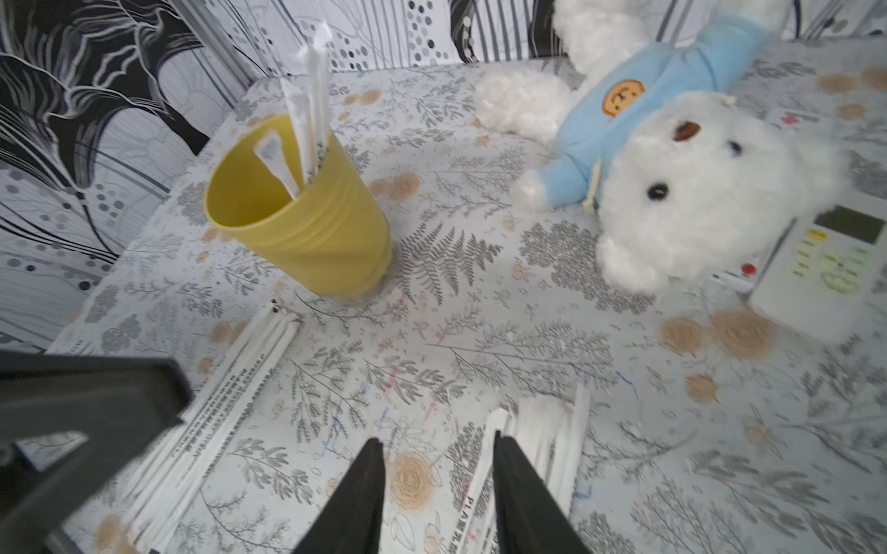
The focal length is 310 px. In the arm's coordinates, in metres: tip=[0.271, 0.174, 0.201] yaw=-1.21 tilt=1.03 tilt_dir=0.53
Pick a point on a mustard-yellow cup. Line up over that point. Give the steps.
Mustard-yellow cup: at (307, 230)
Spot straight below the gripper: (503, 470)
Gap right in the image ~ -0.117 m
Gap up in the image ~ 0.143 m
Image right, in the arm's axes = (cos(yaw), sin(yaw)) = (cos(-1.21), sin(-1.21)) = (0.353, -0.936)
Image up, in the arm's axes = (-sin(yaw), cos(yaw)) = (0.936, 0.353)
Move = gap right * image right + gap up * image up = -0.117 * (0.353, -0.936) + 0.143 * (0.936, 0.353) = (0.093, 0.160) m
Goal = tip + move = (0.271, 0.174) + (0.093, 0.160) = (0.364, 0.334) m
Length of the move = sqrt(0.093**2 + 0.160**2) = 0.185 m
Lined up before moving (within 0.02 m)? 0.185 >= 0.02, so no
